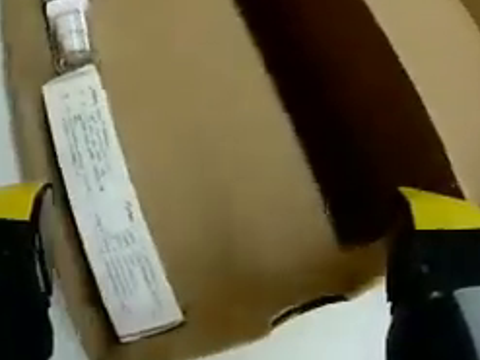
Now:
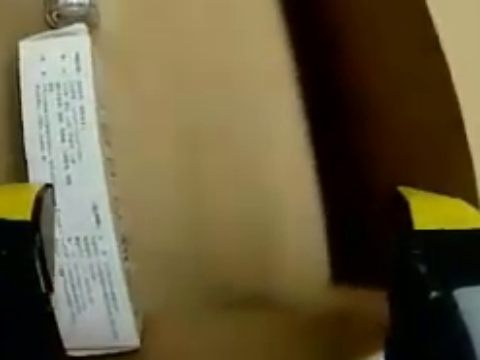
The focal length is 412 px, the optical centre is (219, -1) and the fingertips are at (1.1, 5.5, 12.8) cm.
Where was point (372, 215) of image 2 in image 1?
[359, 171]
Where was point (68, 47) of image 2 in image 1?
[84, 85]
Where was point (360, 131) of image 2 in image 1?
[336, 115]
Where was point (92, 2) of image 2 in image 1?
[92, 48]
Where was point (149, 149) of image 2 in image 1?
[158, 158]
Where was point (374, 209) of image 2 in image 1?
[360, 167]
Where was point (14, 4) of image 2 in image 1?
[32, 55]
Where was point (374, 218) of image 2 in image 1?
[362, 175]
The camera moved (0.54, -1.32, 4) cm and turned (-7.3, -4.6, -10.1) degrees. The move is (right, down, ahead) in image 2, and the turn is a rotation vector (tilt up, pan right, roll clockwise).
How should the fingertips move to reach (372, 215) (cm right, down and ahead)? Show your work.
Same point in image 1: (359, 171)
Lens distortion: too large to triangulate
Depth ≈ 15.8 cm
Right of the camera ≈ 6.9 cm
Down from the camera ≈ 9.7 cm
From the fingertips = (right, down, depth) - fingertips = (6.9, 9.7, 15.8) - (1.1, 5.5, 12.8) = (5.8, 4.2, 3.0) cm
Would the fingertips close on that exact spot? no
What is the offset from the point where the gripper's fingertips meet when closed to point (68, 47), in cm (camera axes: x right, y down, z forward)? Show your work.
Same point in image 1: (84, 85)
Lens distortion: small
Corrected for the turn = (84, 85) rotated by (7.3, 4.6, 10.1) degrees = (113, 9)
Shift in x = 113 - 68 = 45 px
Pixels from centre = 113 - 219 = -106 px
Depth = (focal length × move right - pixels from centre × move ahead) / shift = (412 × 0.54 - (-106) × 4) / 45 = (222.48 - (-424)) / 45 = 646.48 / 45 = 14.4 cm
Right of the camera ≈ -5.5 cm
Down from the camera ≈ 1.8 cm
From the fingertips = (right, down, depth) - fingertips = (-5.5, 1.8, 14.4) - (1.1, 5.5, 12.8) = (-6.6, -3.7, 1.6) cm
Would the fingertips close on that exact spot? no
